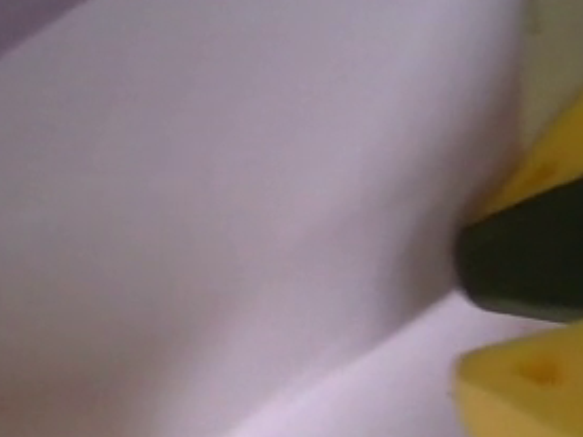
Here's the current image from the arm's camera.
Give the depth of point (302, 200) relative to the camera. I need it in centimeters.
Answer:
10.6 centimeters.
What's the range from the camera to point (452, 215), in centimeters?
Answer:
12.5 centimeters.
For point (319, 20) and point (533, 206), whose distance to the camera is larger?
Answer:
Point (533, 206).
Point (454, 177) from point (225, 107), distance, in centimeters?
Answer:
4.5 centimeters.
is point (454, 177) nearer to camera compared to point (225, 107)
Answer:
Nope.
